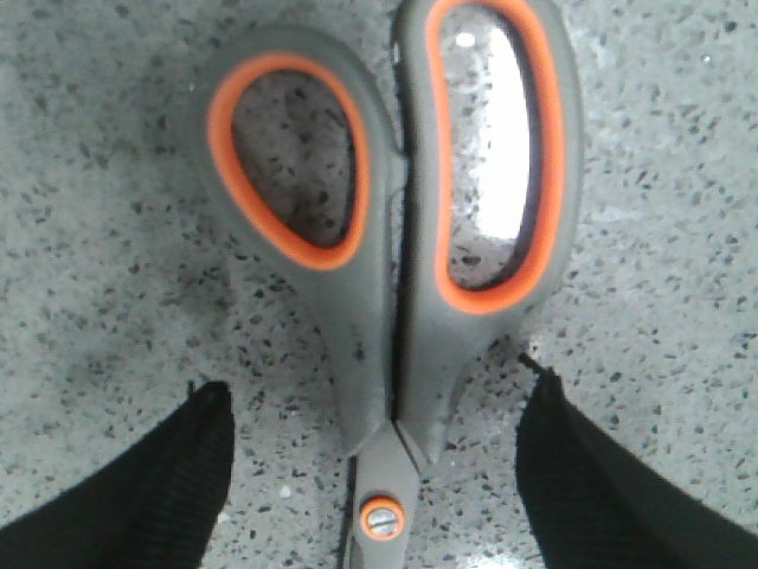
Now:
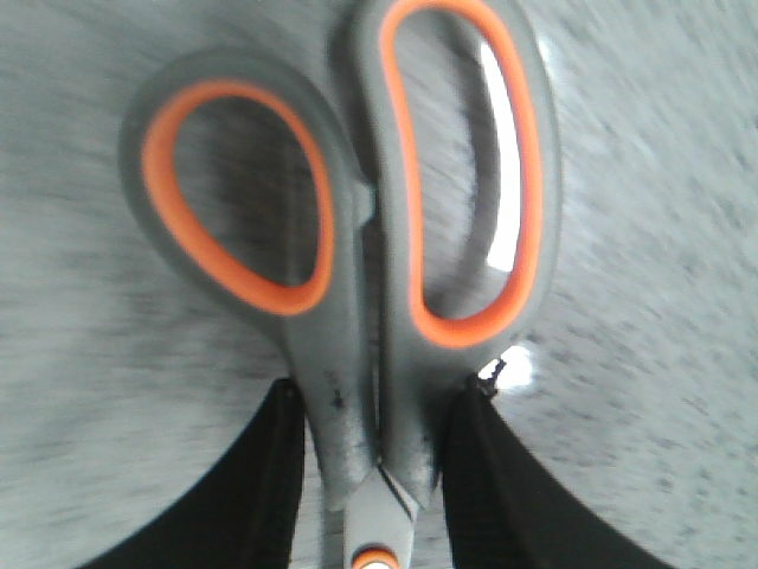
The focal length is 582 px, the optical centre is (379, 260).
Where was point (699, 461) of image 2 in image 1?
[648, 394]
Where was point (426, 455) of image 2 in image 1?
moved
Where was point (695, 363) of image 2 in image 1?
[643, 285]
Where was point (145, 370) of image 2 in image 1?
[43, 297]
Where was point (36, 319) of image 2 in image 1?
out of view
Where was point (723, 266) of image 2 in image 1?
[672, 175]
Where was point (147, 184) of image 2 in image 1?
moved
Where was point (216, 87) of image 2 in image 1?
moved
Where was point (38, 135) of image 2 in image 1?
out of view
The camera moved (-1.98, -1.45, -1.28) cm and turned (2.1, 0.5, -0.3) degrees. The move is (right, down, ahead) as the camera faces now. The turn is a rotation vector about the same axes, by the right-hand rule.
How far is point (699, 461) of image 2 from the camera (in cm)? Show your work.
In image 1: (648, 394)
Lens distortion: small
With the camera's turn undone = (648, 394) rotated by (-2.1, -0.5, 0.3) degrees = (644, 417)
Shift in x = 644 - 699 = -55 px
Pixels from centre = 644 - 379 = 265 px
Depth = (focal length × move right - pixels from centre × move ahead) / shift = (582 × (-1.98) - 265 × (-1.28)) / (-55) = (-1152.36 - (-339.2)) / (-55) = -813.16 / (-55) = 14.8 cm
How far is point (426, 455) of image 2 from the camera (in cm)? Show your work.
In image 1: it moved, so can't triangulate
Depth by eye ≈ 11.4 cm
